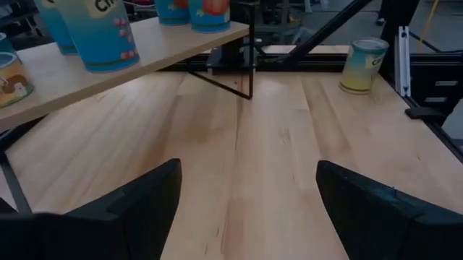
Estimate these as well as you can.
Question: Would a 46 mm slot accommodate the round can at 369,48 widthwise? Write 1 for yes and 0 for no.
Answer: 0

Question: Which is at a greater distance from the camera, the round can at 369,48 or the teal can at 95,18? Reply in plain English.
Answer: The round can is the farther one.

